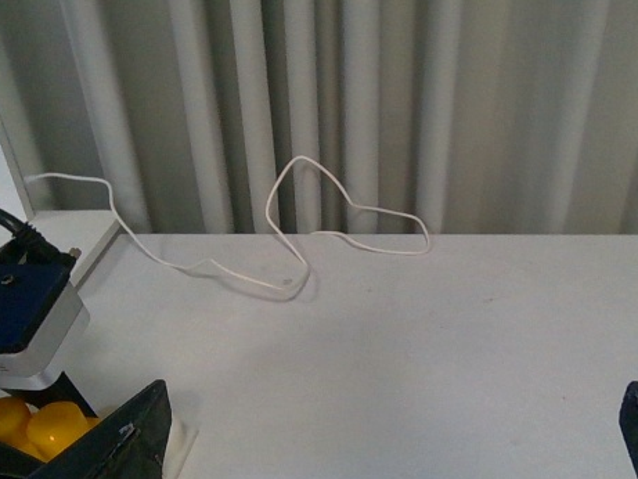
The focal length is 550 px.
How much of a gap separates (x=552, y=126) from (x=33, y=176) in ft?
1.814

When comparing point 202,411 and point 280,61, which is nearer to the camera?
point 202,411

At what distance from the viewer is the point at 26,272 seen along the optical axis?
0.803 feet

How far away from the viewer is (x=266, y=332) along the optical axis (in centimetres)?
44.7

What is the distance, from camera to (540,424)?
0.347 m

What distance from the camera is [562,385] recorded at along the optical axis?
379 millimetres

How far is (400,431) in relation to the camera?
0.349 metres

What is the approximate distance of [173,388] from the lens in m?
0.394

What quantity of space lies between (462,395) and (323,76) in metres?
0.338

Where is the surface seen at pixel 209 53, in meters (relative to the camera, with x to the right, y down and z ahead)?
(-0.108, -0.184, 0.561)

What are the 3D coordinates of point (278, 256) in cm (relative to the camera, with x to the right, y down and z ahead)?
(-4.0, 1.8, 55.4)

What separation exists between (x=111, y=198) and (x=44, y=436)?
380 millimetres

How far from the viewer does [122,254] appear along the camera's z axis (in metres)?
0.571

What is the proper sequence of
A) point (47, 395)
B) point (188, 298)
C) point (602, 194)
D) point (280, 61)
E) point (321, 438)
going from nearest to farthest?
point (47, 395) → point (321, 438) → point (188, 298) → point (280, 61) → point (602, 194)

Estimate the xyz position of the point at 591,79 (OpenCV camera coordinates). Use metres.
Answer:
(0.259, -0.152, 0.520)

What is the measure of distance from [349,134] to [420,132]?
0.075 metres

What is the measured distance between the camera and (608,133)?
56.7cm

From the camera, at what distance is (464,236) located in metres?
0.582

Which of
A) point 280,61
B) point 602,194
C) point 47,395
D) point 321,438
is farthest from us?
point 602,194

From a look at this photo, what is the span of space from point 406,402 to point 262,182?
305mm

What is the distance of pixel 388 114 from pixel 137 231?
31.1cm

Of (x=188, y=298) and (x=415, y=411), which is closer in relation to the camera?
(x=415, y=411)

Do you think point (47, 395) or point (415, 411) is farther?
point (415, 411)
